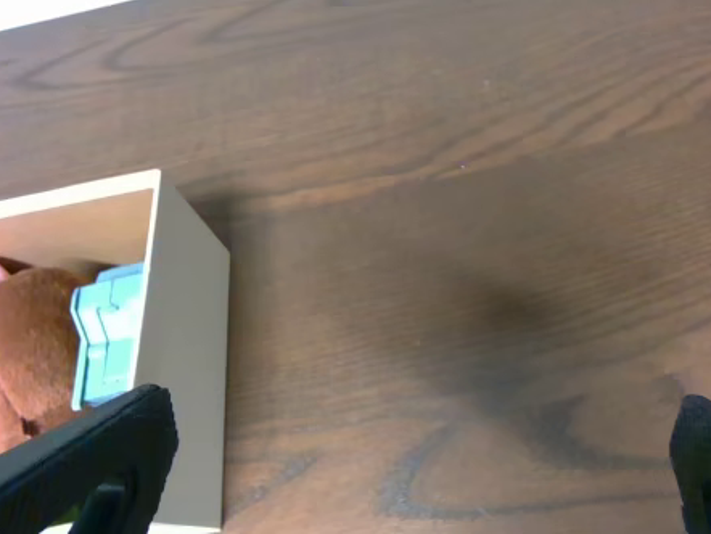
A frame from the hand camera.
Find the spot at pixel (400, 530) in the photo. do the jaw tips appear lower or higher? The jaw tips are higher in the photo.
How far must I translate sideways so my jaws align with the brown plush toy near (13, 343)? About 22.0 cm left, I think.
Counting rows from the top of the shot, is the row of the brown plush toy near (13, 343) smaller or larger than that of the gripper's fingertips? The row number is smaller for the brown plush toy near (13, 343).
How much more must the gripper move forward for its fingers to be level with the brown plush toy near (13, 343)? About 16.0 cm, forward only.
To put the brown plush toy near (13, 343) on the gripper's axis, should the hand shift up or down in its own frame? You'd move down.
